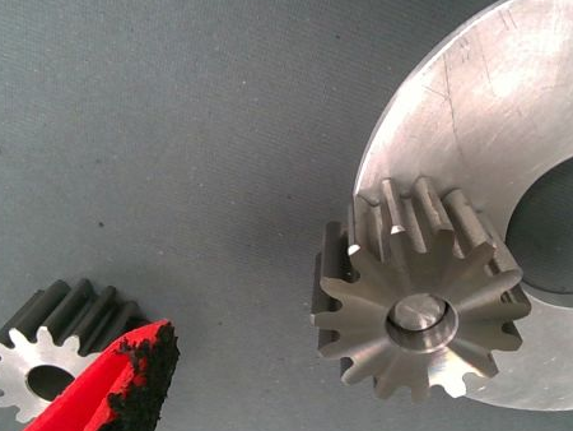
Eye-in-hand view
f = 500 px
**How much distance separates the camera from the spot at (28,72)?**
0.132 m

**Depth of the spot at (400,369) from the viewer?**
0.115 m

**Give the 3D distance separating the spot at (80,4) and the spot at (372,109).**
0.075 m

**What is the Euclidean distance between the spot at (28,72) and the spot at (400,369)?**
0.118 m

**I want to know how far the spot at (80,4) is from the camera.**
0.124 m

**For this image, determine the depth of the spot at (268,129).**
0.134 m

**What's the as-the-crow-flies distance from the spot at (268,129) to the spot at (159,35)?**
0.035 m

